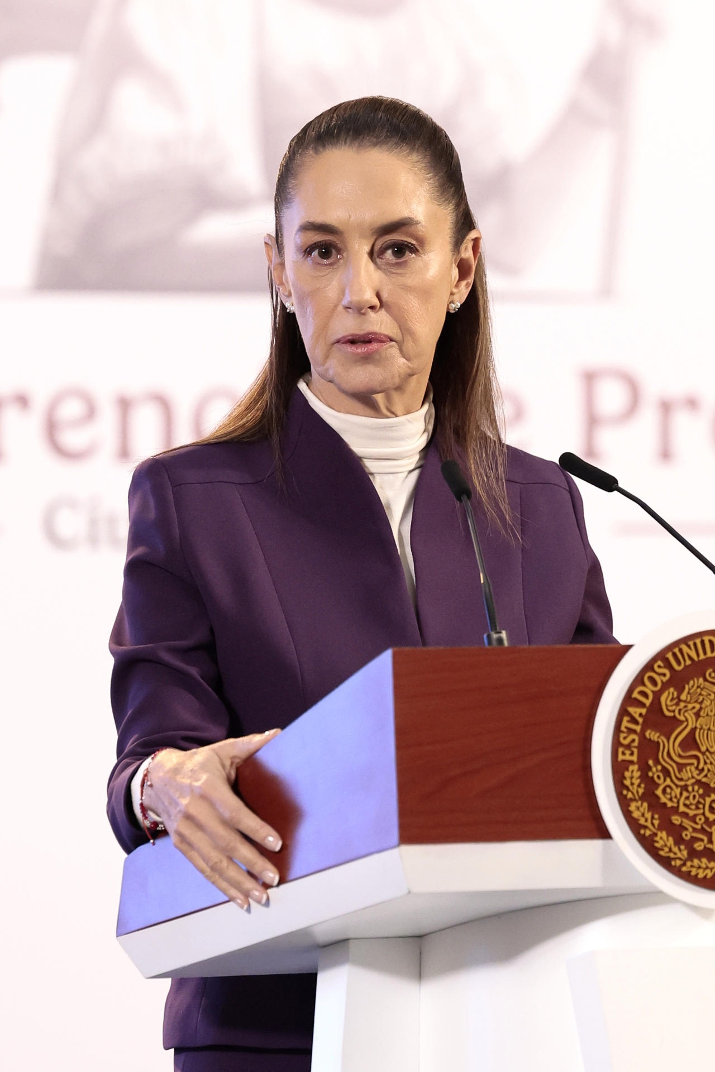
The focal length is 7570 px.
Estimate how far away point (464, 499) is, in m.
5.829
